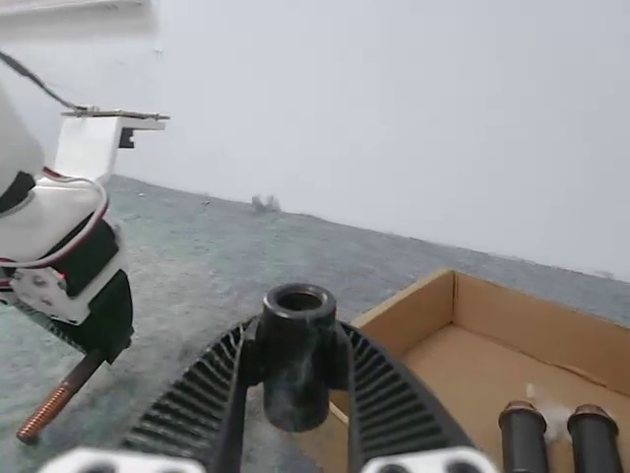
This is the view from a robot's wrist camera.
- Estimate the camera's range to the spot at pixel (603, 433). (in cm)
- 20.2 centimeters.
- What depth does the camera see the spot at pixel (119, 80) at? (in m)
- 0.600 meters.
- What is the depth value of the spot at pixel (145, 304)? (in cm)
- 33.1 centimeters.
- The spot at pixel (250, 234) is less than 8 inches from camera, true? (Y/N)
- N.
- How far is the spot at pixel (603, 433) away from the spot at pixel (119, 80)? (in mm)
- 641 millimeters.
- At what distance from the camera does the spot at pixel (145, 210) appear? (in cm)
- 52.1 centimeters.
